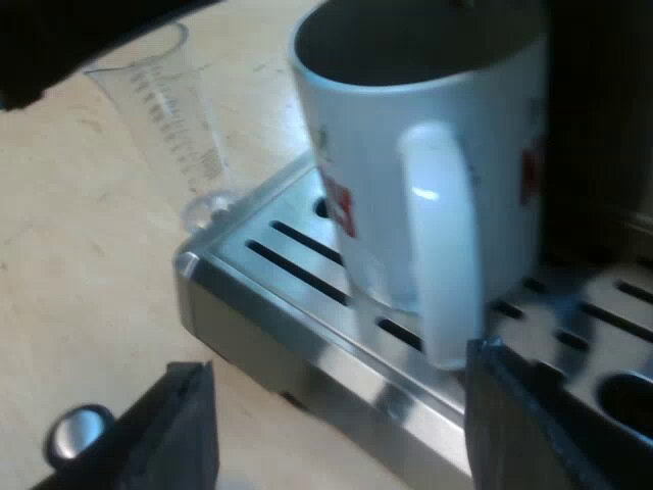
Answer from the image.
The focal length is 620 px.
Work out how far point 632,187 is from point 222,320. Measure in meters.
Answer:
0.174 m.
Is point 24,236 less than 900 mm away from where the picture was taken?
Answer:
Yes.
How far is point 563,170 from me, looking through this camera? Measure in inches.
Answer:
9.8 in.
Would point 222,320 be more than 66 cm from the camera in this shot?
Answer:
No.
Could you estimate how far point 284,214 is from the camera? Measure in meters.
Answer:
0.294 m.
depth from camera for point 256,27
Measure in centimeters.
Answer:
58.7 cm.
